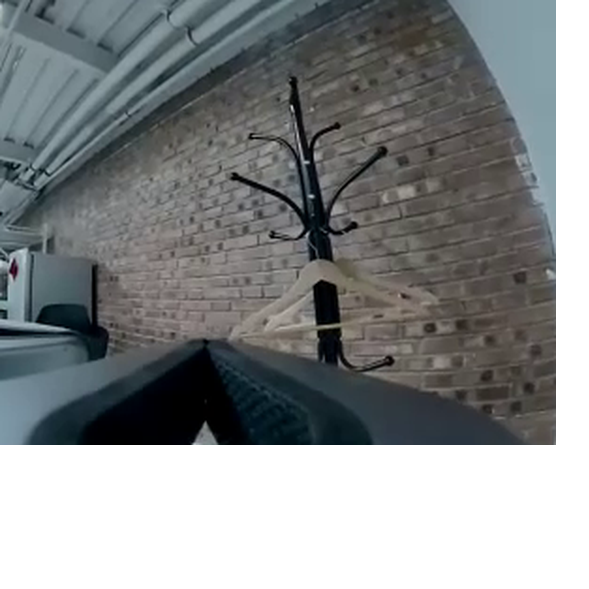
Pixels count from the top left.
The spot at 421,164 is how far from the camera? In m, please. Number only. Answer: 0.98
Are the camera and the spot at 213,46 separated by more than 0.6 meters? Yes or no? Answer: Yes
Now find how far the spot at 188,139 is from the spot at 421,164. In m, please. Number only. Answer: 1.23
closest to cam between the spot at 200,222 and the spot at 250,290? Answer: spot at 250,290
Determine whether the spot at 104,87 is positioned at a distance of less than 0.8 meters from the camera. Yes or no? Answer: No
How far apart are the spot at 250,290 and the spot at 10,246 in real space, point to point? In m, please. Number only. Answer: 3.31
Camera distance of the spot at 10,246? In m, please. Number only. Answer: 2.48
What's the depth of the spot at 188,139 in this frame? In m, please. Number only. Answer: 1.59
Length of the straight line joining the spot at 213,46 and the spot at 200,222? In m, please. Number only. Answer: 0.98
